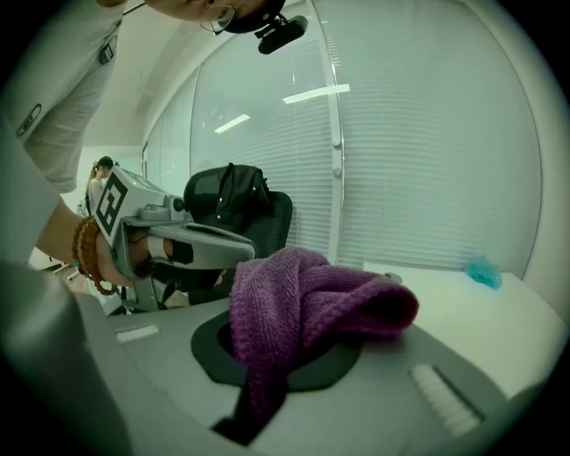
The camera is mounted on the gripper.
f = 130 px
* **camera depth of the cloth at pixel (303, 303):** 6.4 centimetres
* **the cloth at pixel (303, 303) / the surface at (219, 109) distance:** 111.9 centimetres
* **the surface at (320, 225) depth value:** 55.0 centimetres
* **distance from camera to the surface at (398, 233):** 40.1 centimetres
* **the surface at (219, 109) behind the surface at (280, 191) (depth):** 12.0 centimetres
* **sensor-to-surface at (194, 208) distance:** 51.0 centimetres
* **the surface at (369, 228) depth from viewpoint:** 45.5 centimetres
